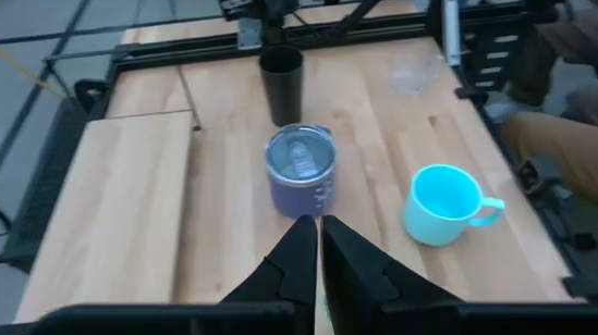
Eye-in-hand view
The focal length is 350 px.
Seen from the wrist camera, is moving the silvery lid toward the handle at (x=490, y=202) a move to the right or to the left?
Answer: right
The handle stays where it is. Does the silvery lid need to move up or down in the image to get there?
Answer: down
